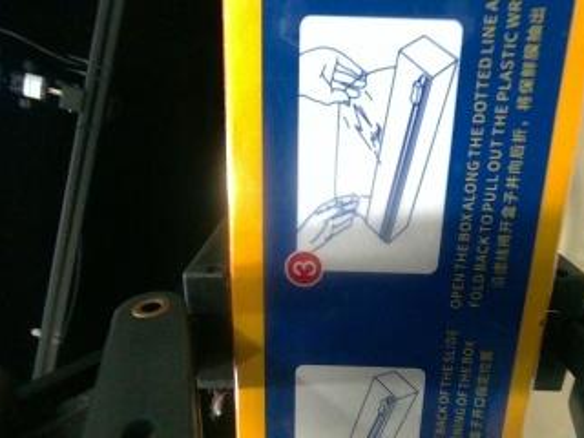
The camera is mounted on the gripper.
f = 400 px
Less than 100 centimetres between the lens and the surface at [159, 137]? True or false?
true
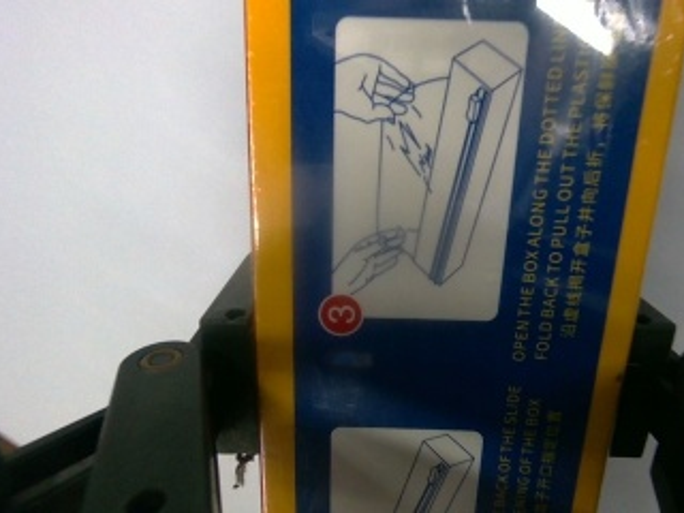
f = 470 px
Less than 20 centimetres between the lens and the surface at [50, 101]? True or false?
true
